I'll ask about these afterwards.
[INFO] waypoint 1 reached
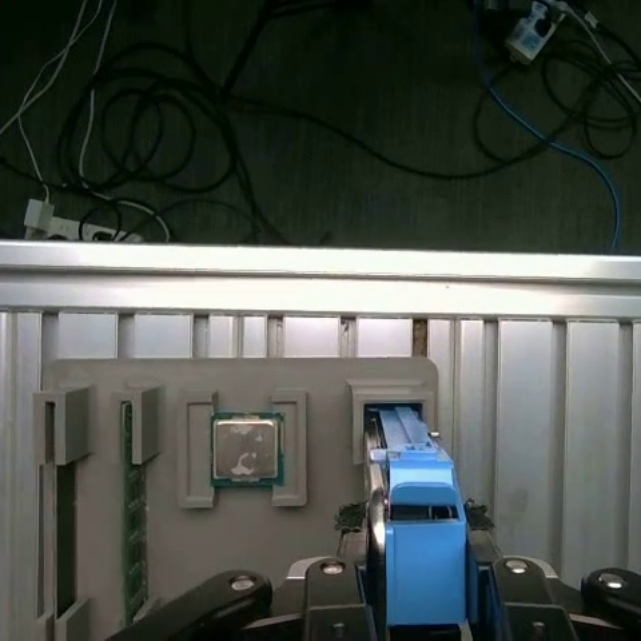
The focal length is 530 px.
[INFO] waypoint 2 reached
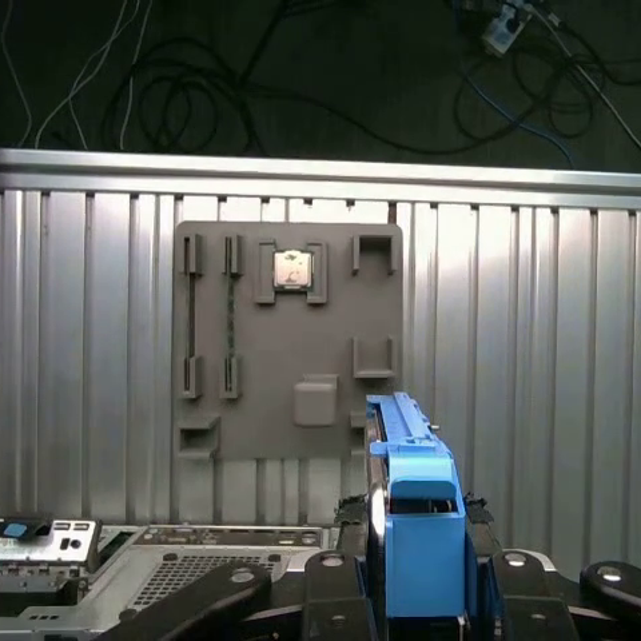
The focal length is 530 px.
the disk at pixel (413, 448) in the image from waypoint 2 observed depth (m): 0.155
